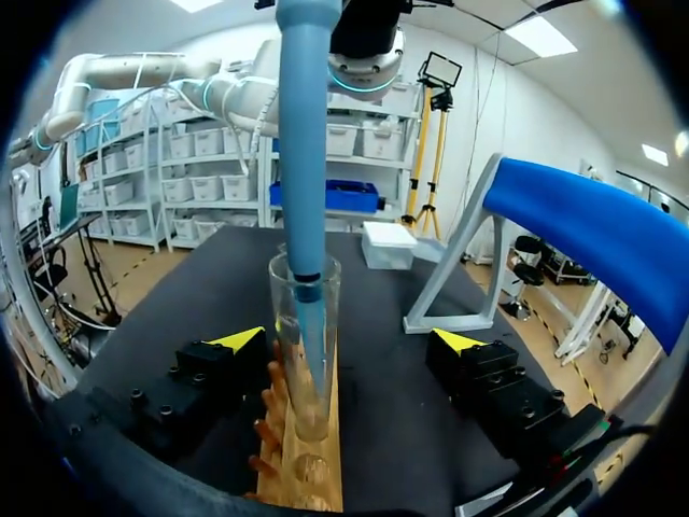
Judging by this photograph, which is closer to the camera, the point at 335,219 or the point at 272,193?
the point at 272,193

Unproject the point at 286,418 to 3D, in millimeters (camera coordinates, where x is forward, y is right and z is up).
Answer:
(117, -41, -110)

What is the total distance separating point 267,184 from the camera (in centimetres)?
167.9

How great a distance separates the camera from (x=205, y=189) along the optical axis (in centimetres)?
166.4

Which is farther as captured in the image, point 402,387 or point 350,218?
point 350,218

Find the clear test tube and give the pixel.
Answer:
[304,357]

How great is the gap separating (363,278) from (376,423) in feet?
0.971

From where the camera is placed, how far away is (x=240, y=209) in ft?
6.540

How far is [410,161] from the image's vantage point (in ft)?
6.538

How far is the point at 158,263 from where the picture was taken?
166.4 centimetres

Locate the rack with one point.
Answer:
(307, 478)

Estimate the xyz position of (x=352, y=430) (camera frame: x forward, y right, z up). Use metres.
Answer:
(0.178, 0.003, -0.181)

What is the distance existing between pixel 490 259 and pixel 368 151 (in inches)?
77.72

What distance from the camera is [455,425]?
0.576 ft

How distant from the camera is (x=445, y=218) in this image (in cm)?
237.0

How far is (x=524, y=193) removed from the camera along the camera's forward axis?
0.553ft

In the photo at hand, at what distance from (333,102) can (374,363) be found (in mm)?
1690

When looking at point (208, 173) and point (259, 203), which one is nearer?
point (259, 203)

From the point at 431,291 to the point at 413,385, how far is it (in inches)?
4.99
